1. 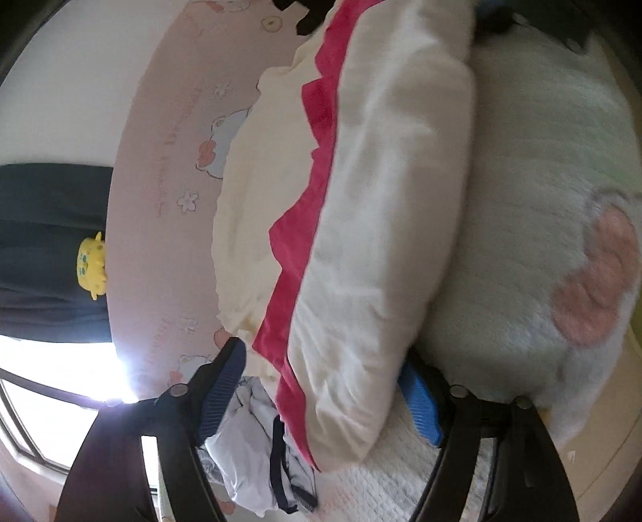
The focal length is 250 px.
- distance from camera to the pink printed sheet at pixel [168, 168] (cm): 44
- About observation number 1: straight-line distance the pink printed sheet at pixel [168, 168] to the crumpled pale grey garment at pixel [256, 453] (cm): 54
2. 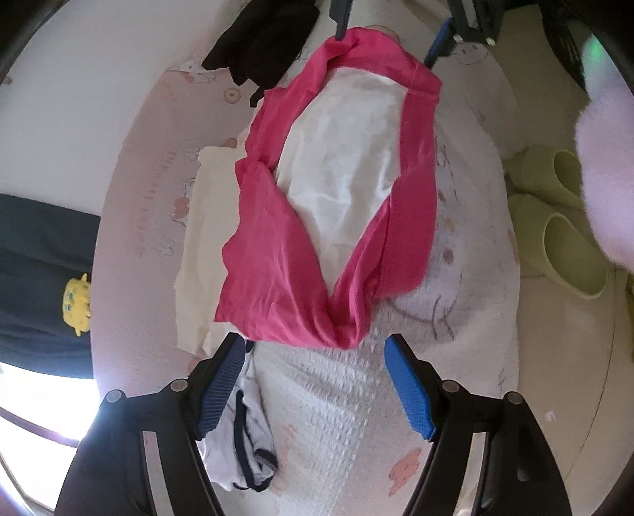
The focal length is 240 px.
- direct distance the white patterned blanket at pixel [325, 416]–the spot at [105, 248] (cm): 67
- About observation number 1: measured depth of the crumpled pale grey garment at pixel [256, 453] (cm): 19
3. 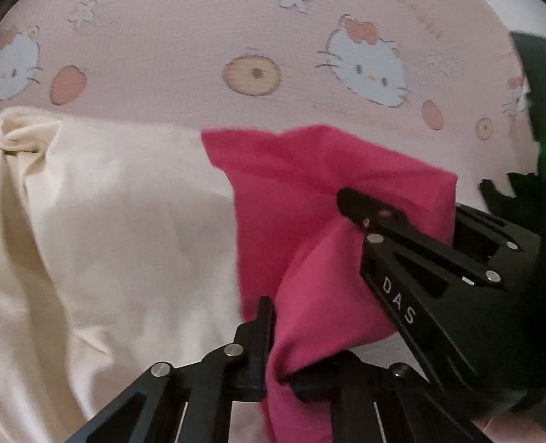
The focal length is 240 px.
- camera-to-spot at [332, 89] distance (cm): 29
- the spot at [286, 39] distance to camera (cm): 26
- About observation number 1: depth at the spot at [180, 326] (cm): 52
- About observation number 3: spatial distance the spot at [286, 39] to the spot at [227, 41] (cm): 8
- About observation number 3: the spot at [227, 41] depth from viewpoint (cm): 24
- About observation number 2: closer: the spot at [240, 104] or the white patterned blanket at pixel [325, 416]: white patterned blanket at pixel [325, 416]
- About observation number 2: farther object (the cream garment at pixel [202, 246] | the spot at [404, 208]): cream garment at pixel [202, 246]
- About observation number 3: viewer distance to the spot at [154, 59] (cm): 22
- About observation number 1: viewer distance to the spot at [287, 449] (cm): 19
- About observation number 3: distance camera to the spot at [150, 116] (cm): 24
